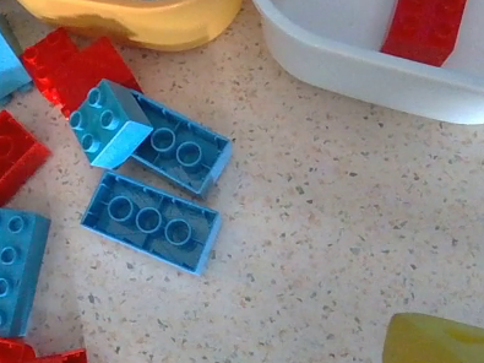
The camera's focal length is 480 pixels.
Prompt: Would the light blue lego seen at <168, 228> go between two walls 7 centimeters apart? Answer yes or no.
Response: yes

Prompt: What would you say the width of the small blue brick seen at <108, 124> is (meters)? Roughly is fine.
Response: 0.03 meters

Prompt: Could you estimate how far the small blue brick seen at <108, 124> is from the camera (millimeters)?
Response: 231 millimeters

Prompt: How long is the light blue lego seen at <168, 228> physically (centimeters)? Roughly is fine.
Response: 7 centimeters

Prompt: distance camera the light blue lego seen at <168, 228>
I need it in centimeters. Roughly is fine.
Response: 24 centimeters

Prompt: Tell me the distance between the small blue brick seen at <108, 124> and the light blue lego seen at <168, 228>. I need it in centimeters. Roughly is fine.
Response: 6 centimeters

